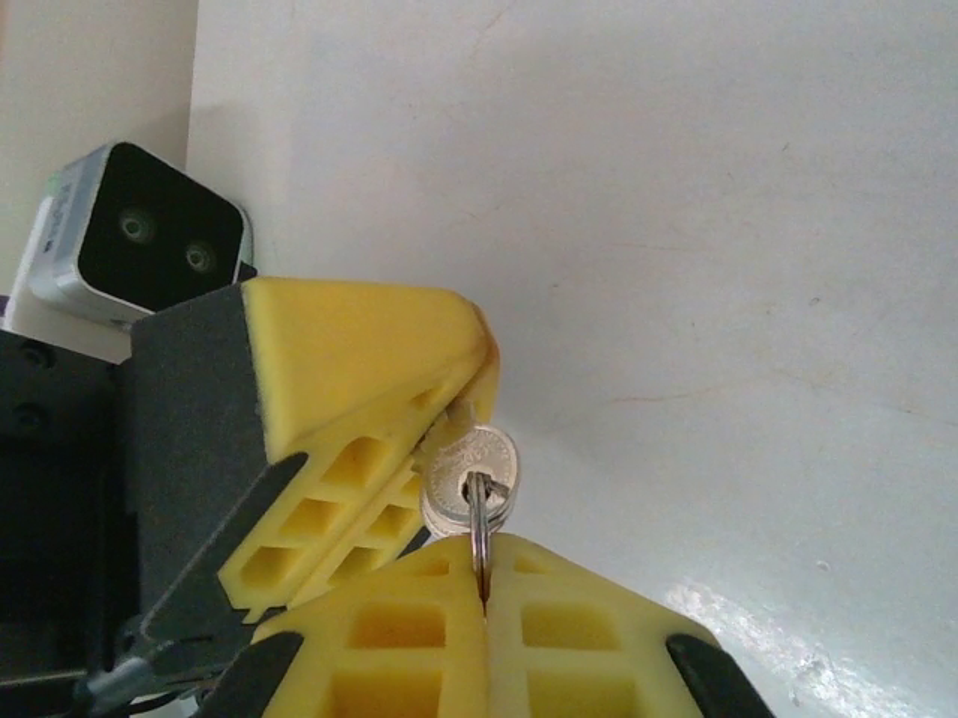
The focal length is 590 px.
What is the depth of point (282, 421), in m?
0.084
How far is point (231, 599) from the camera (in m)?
0.094
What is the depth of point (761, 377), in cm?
15.2
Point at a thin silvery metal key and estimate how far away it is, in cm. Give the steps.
Position in the image: (484, 452)
Edge pixels: (424, 480), (518, 480)
Apparent size = 518 - 424 = 94 px
Physical size: about 1.6 cm
Distance = focal length * physical size / apparent size = 590 * 1.6 / 94 = 10.0 cm
